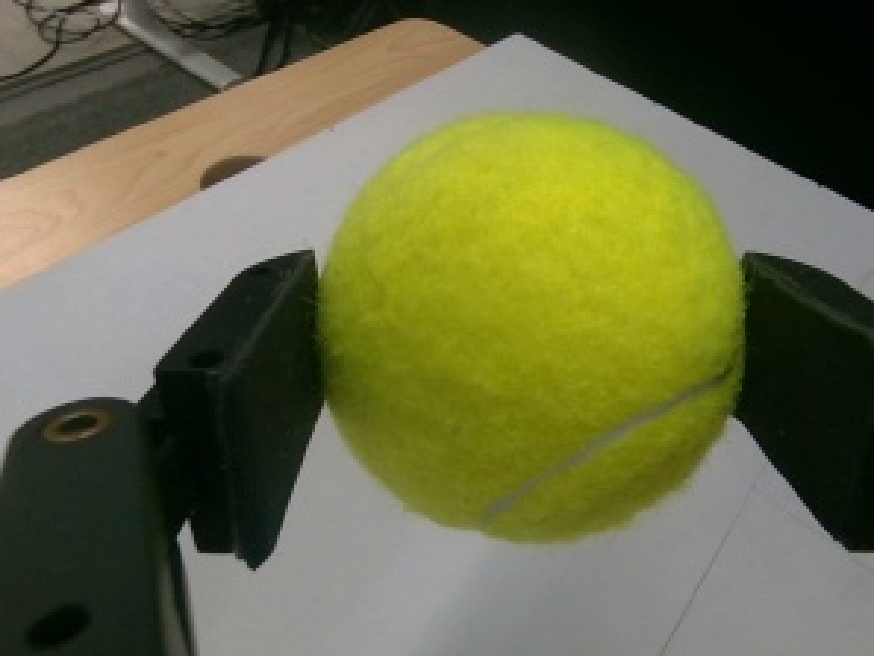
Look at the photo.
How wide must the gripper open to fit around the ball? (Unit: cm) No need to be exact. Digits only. 7
